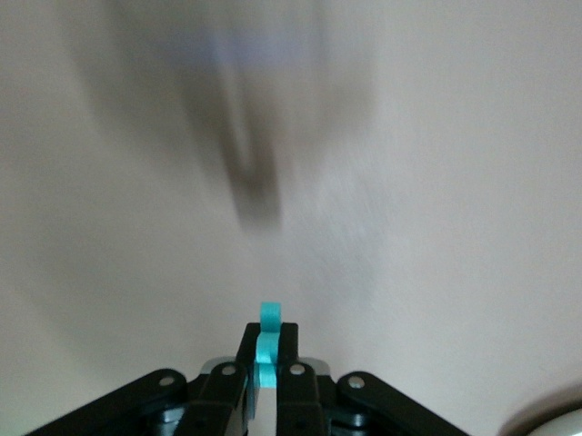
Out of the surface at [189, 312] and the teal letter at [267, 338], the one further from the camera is the surface at [189, 312].
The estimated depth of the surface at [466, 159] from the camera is 18.2 cm.
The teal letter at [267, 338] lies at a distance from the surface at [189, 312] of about 12.0 cm.
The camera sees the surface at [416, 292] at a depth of 23.2 cm.
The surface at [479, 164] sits 18.3 cm from the camera.
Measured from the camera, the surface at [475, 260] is 21.7 cm away.
